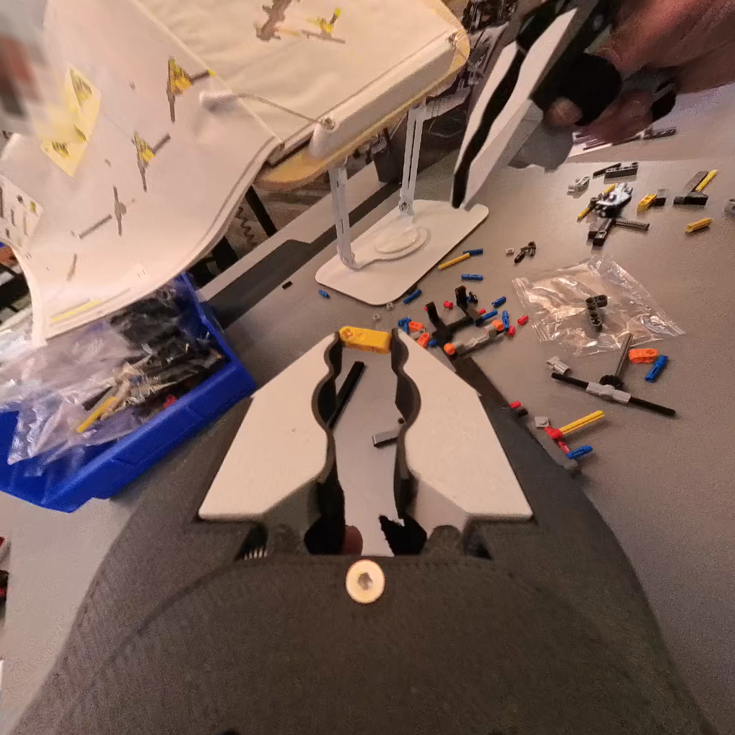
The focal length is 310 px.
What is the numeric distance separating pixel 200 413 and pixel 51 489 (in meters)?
0.134

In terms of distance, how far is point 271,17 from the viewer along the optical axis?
272 mm

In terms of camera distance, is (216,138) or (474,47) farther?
(474,47)

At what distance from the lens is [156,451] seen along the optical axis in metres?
0.298

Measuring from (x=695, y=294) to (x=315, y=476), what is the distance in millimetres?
336

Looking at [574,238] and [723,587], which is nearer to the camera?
[723,587]

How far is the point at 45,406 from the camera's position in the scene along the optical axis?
28.3cm

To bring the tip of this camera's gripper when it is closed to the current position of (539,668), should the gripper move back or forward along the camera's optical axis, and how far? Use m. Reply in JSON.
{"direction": "back", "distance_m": 0.111}

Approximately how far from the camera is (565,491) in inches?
2.64

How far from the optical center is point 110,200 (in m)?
0.269

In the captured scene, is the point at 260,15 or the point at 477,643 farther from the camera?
the point at 260,15

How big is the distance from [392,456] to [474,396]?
163 millimetres

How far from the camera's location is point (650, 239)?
298 mm

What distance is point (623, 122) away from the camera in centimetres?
20.3

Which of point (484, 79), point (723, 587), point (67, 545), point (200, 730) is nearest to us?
point (200, 730)

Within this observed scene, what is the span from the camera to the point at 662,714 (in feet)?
0.130

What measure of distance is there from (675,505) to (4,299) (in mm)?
2084

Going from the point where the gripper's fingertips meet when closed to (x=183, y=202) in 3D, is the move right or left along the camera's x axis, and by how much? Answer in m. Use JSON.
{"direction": "left", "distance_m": 0.154}

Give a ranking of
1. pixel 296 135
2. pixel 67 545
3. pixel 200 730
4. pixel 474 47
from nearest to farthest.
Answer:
pixel 200 730
pixel 296 135
pixel 67 545
pixel 474 47

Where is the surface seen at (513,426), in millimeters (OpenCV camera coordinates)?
(40, 16, 83)

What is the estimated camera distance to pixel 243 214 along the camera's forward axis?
3179mm

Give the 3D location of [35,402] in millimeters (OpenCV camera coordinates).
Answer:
(-277, 30, 257)

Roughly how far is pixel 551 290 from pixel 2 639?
1.890ft

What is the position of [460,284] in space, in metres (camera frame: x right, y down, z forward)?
(0.105, -0.094, 0.349)

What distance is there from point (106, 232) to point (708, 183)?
592 mm

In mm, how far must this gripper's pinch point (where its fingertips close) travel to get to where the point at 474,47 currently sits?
656

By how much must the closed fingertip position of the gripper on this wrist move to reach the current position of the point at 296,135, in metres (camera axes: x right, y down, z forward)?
(-0.059, -0.176, 0.103)
